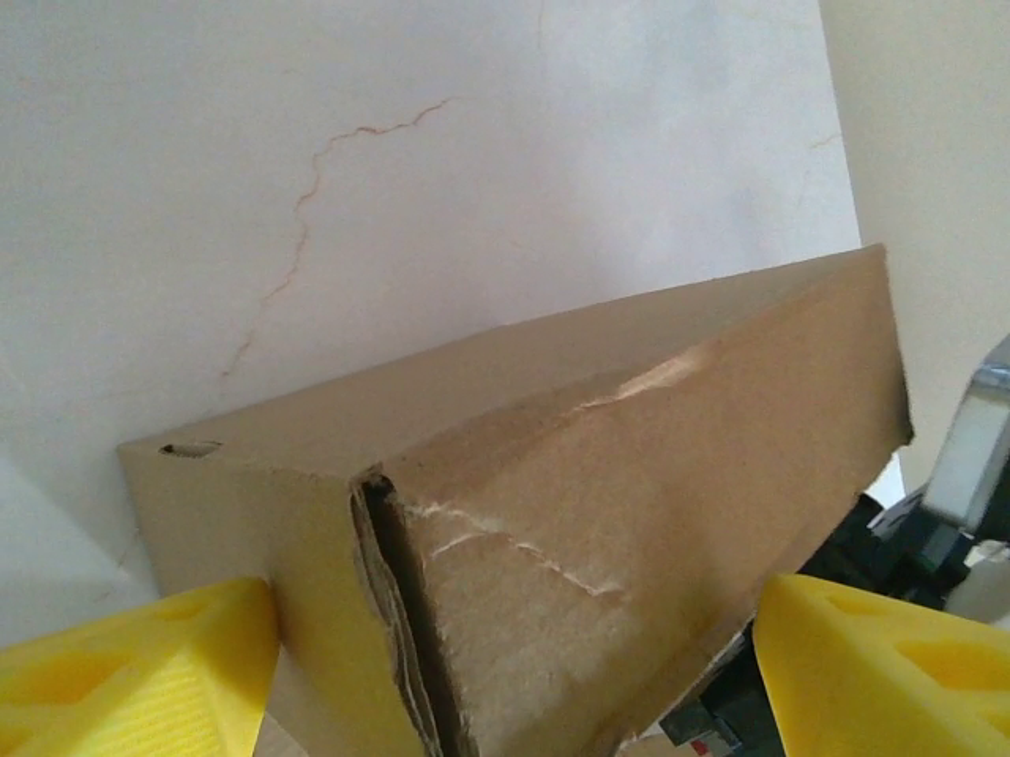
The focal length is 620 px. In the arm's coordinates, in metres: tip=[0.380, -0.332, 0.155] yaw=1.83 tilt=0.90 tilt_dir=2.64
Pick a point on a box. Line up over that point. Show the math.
Box: at (600, 473)
Spot straight below the gripper: (516, 608)
Error right in the picture ≈ 0.000 m
Error up in the picture ≈ 0.020 m
Picture right, in the arm's axes = (cos(yaw), sin(yaw)) = (cos(1.83), sin(1.83)) = (-0.256, 0.967)
Picture up, in the arm's axes = (-sin(yaw), cos(yaw)) = (-0.967, -0.256)
Move = error right · picture right + error up · picture up = 0.000 · (-0.256, 0.967) + 0.020 · (-0.967, -0.256) = (-0.019, -0.005) m
Goal = tip + move = (0.380, -0.332) + (-0.019, -0.005) = (0.361, -0.337) m
Distance to move = √((-0.019)² + (-0.005)²) = 0.01965 m
Lined up already (within 0.02 m)? 0.01965 < 0.02, so yes
